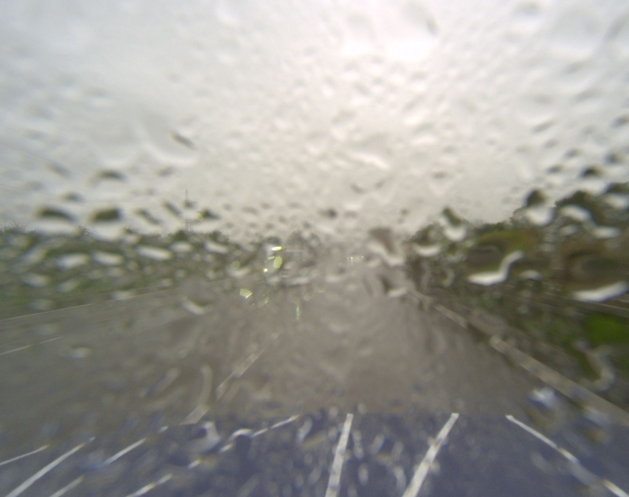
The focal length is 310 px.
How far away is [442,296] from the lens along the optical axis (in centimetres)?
1009

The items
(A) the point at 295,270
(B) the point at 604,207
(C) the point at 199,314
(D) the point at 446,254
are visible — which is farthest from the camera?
(B) the point at 604,207

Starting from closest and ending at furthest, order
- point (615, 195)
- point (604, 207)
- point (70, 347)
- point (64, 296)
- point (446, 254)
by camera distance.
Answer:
point (70, 347) → point (446, 254) → point (64, 296) → point (615, 195) → point (604, 207)

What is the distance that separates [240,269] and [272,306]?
34729mm

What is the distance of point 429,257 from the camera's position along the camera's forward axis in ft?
41.2

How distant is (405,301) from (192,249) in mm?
35464

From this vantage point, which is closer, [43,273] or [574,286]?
[574,286]

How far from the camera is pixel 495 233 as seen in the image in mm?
62675

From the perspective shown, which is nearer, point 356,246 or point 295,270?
point 356,246

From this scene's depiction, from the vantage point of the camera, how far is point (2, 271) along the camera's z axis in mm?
17593

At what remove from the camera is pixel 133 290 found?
20.7 m

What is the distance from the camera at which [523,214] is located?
192 feet

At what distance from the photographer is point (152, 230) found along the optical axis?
80.9 m

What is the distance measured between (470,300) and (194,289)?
1478cm

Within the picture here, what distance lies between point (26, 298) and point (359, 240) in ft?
54.1

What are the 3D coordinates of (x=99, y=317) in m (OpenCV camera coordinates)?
(-6.28, 2.08, 10.02)

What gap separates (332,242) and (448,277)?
431 cm

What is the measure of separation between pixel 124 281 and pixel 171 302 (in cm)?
1360

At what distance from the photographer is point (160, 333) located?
748 cm

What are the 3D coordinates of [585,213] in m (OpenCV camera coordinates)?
(36.17, -4.64, 37.36)

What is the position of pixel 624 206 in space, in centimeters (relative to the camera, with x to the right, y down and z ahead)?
(3305, -444, 2949)

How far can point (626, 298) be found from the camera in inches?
135
